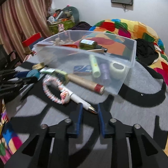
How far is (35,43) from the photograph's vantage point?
0.867 metres

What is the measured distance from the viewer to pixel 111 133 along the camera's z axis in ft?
0.197

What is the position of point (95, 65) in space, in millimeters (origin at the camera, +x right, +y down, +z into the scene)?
(18, -29, 123)

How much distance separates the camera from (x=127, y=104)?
12.8 centimetres

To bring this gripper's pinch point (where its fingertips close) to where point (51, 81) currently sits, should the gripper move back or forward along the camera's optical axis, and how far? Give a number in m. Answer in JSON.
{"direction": "forward", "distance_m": 0.032}

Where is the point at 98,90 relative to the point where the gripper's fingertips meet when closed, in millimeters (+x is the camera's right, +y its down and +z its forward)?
(16, -28, 12)

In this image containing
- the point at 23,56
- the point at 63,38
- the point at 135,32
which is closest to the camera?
the point at 63,38

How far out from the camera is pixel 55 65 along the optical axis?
0.193m

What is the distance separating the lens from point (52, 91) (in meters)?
0.159

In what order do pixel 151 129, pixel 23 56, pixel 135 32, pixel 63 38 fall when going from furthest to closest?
pixel 23 56
pixel 135 32
pixel 63 38
pixel 151 129

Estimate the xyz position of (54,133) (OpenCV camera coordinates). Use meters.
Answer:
(-0.029, 0.048, 0.063)

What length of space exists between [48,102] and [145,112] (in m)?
0.187

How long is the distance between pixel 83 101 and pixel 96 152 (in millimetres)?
87

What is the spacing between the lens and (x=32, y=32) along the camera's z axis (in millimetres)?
1185

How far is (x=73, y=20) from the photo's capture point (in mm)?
1334

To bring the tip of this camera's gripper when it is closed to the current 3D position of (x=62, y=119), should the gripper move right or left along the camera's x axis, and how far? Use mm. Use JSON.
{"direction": "left", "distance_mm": 45}

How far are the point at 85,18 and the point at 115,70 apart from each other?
1.912 meters

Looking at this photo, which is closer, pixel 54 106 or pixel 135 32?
pixel 54 106

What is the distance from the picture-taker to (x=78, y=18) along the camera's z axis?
52.78 inches

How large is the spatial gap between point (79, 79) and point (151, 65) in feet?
1.624

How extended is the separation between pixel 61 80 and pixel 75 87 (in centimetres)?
3.3

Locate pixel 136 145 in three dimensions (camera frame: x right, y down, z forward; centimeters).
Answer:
(4.3, 5.2, 4.0)

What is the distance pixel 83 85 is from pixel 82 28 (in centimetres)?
91.8

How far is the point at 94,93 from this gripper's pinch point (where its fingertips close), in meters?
0.032

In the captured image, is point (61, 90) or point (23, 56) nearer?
point (61, 90)

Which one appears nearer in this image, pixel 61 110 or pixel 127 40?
pixel 61 110

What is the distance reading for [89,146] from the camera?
0.287 feet
